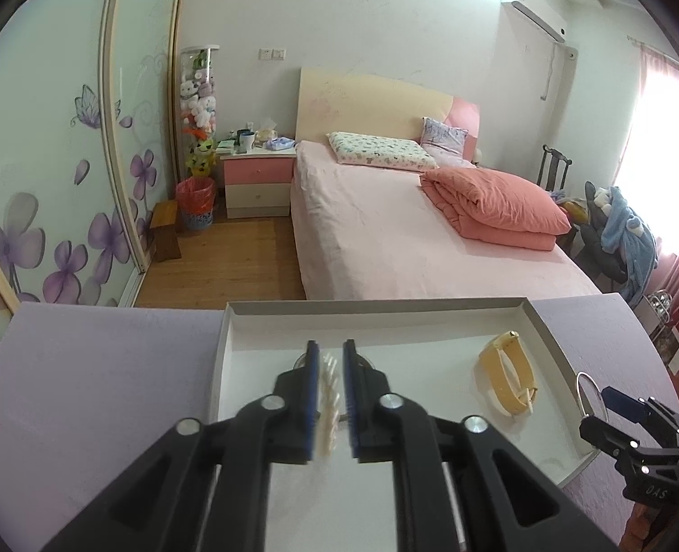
| the point at column 505, row 168 distance to camera | 231.1 centimetres |
| measured depth of the point at column 435, row 400 | 20.4 centimetres |
| the point at column 532, row 271 distance from lens | 100.5 centimetres |
| farther from lens, the point at column 367, row 294 or the point at column 307, row 266 | The point at column 307, row 266 |
